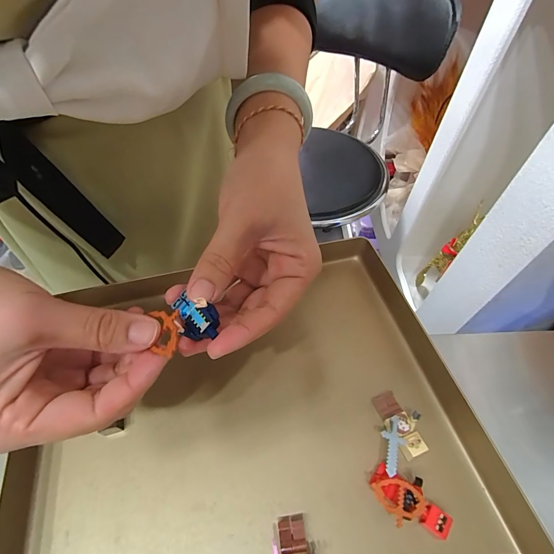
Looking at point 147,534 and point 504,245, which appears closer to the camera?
point 147,534

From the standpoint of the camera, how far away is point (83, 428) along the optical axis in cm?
13.3

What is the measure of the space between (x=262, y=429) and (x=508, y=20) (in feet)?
1.984

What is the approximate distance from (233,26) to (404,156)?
0.786 m

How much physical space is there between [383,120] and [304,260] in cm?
83.6

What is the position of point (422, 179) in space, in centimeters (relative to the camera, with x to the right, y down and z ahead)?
(31.3, -20.9, 68.0)

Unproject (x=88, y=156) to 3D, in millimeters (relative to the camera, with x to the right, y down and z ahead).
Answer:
(-175, -112, 292)

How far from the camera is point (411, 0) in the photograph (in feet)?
2.095

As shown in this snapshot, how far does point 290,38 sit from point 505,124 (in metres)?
0.584

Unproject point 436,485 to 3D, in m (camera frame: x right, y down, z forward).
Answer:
(0.102, 0.134, 0.202)

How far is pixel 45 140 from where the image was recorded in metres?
0.263

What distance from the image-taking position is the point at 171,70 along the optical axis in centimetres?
16.8

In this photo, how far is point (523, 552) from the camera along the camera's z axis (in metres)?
0.178

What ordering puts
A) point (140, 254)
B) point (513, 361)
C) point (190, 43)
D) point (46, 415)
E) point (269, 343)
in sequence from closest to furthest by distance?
point (46, 415) < point (190, 43) < point (269, 343) < point (140, 254) < point (513, 361)

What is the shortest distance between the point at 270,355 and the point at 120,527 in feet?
0.458

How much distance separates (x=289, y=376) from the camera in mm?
239

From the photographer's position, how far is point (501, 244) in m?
0.454

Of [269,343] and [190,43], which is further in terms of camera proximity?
[269,343]

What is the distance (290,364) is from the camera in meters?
0.245

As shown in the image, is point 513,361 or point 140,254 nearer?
point 140,254

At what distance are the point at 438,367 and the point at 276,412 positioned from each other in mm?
119

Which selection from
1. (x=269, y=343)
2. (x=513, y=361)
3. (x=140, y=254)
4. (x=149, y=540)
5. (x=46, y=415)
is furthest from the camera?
(x=513, y=361)

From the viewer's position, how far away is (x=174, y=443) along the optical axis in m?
0.209
